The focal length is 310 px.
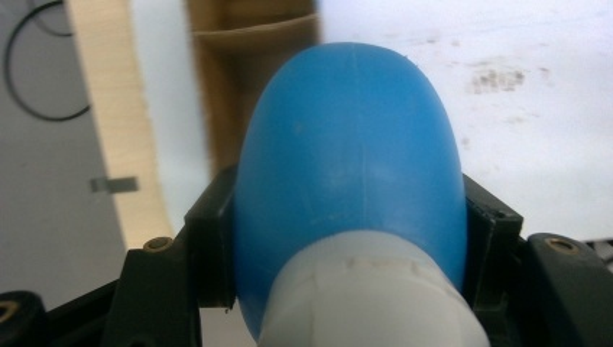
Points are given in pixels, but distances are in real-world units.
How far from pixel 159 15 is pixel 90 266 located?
3.780 ft

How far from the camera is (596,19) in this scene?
0.390 m

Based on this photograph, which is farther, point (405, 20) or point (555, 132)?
point (555, 132)

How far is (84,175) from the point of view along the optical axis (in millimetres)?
1113

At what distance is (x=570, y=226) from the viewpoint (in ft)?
1.444

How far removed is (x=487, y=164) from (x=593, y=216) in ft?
0.573

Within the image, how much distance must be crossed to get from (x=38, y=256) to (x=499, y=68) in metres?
1.542

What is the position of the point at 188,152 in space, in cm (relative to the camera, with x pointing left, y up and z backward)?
(15.9, 2.8, -42.8)

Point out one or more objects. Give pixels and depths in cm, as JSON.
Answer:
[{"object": "blue bottle", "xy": [347, 165], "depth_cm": 7.0}]

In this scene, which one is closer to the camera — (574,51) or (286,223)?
(286,223)

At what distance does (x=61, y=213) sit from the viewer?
1139 mm

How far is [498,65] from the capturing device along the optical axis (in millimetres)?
398

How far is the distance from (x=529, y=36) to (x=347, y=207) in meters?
0.462

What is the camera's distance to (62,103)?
106.9 cm

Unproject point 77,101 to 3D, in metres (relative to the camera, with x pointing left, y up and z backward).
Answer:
(0.784, 0.245, -1.068)

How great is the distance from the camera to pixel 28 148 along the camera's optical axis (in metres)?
1.098

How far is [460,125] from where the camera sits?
1.354 ft
